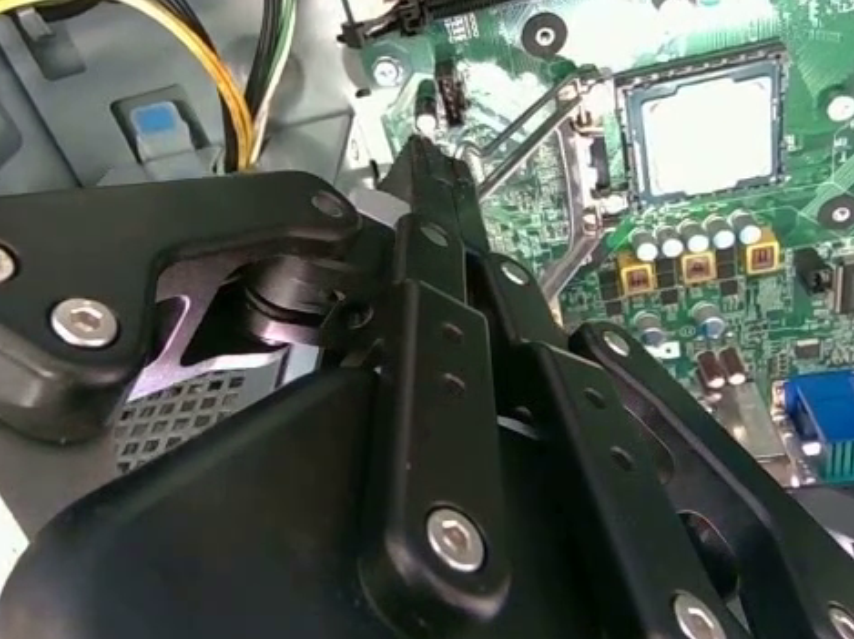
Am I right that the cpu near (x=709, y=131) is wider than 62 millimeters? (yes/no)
No
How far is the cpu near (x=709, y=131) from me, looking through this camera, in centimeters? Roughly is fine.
I'd estimate 20 centimeters.
